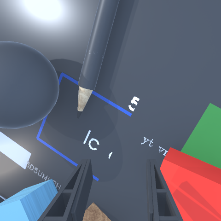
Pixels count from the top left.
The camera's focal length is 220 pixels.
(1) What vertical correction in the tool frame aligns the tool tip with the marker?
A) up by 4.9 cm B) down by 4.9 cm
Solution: A
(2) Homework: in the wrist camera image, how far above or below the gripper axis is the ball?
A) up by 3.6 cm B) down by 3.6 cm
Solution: A
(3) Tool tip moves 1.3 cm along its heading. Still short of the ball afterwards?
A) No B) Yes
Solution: B
